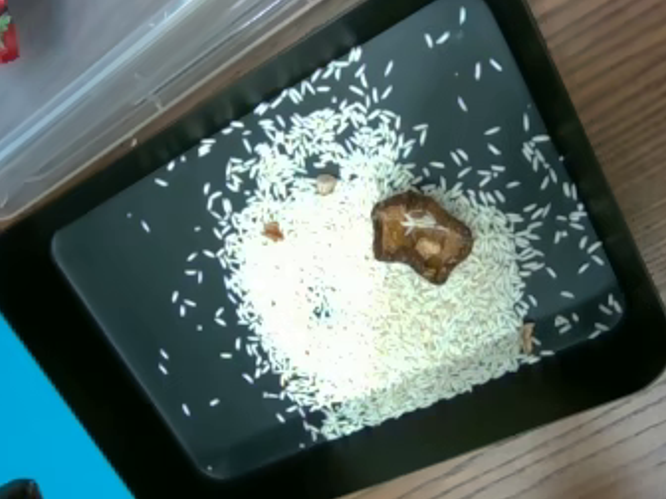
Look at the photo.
Quick check: how far is the surface at (389, 345) from the surface at (24, 199)? Don't use digits.
Answer:
Twenty centimetres
please estimate depth for the surface at (238, 161)
Don't use digits.
Answer:
Thirty centimetres
What's the depth to the surface at (389, 345)? Don't use digits.
Answer:
Thirty-one centimetres
Camera distance of the surface at (401, 44)? Don't use digits.
Answer:
Twenty-seven centimetres
Give an estimate of the distance between the surface at (238, 161) and the surface at (113, 406). Don't use digits.
Answer:
Fifteen centimetres
Between the surface at (496, 339) and the surface at (401, 44), how far is it? Don't use digits.
Answer:
Fourteen centimetres
